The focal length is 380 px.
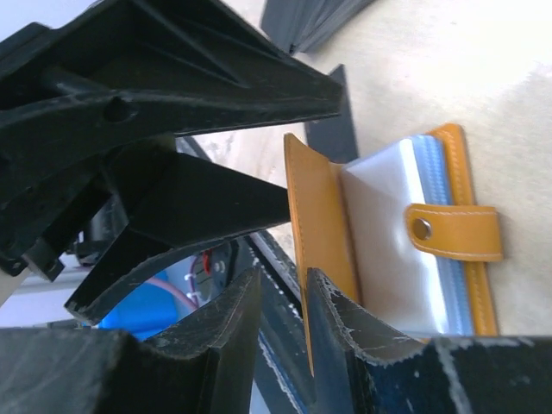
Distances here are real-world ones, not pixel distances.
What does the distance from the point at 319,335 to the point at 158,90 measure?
0.082m

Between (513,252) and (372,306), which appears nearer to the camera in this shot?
(513,252)

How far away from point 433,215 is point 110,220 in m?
0.334

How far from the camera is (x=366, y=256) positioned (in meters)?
0.192

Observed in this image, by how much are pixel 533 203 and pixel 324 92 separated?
0.091 meters

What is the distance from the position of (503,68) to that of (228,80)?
111 millimetres

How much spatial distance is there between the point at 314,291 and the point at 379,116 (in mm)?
135

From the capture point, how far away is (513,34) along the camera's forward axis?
5.70 inches

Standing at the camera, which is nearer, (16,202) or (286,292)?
(16,202)

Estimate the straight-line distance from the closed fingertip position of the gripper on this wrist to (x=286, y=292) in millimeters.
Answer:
175

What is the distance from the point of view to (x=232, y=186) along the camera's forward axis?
0.204 m

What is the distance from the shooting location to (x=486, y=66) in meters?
0.155

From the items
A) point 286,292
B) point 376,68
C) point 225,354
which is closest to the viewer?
point 225,354

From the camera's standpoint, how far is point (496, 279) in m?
0.154

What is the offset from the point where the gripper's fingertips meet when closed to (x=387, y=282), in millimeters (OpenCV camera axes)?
(52, 8, 32)

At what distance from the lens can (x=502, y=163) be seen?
0.494ft

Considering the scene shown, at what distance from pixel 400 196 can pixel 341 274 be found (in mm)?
49

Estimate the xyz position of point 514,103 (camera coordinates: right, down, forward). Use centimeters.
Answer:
(9.5, -4.1, 14.5)

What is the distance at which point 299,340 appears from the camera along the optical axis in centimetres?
29.4

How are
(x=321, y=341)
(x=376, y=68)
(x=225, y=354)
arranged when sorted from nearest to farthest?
(x=225, y=354) → (x=321, y=341) → (x=376, y=68)

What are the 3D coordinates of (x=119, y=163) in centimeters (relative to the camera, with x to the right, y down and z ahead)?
(-6.9, -1.9, 16.6)

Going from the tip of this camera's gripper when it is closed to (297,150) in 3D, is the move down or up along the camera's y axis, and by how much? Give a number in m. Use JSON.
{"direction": "up", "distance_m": 0.055}

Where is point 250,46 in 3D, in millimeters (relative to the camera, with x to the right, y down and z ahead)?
(-10, -60, 142)

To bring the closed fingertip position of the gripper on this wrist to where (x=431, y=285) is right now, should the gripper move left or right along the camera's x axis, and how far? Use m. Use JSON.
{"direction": "right", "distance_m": 0.065}

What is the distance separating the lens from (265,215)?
195mm

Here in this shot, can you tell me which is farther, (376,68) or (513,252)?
(376,68)

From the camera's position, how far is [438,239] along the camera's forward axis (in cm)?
14.8
